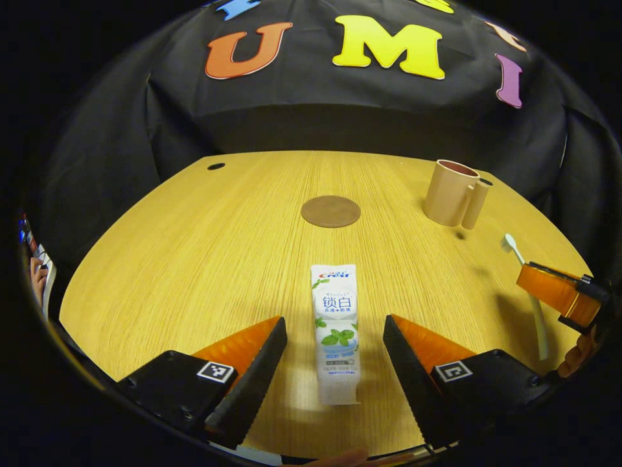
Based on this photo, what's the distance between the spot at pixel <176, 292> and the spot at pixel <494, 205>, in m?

0.627 m

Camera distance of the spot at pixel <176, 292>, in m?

0.189 m

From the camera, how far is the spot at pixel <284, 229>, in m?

0.281 m

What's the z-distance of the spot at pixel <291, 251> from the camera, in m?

0.245 m

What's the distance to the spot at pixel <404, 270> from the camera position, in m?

0.212 m

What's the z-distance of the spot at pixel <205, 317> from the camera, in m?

0.169 m

